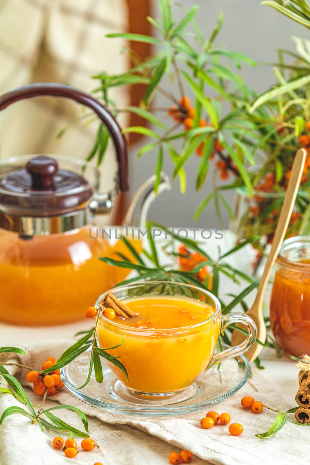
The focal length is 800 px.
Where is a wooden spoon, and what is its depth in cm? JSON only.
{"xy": [272, 256], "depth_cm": 66.1}
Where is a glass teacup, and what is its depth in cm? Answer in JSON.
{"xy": [168, 344], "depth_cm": 57.2}
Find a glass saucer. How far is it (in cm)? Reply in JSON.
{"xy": [157, 405], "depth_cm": 58.4}
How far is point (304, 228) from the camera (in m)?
0.78
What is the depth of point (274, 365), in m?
0.66
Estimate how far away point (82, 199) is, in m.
0.73
